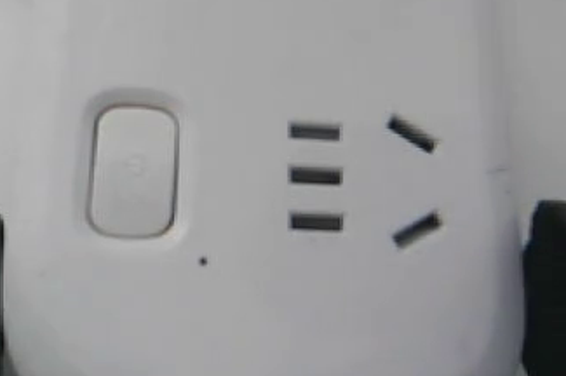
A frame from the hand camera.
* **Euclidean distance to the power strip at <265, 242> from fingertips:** 1.0 centimeters
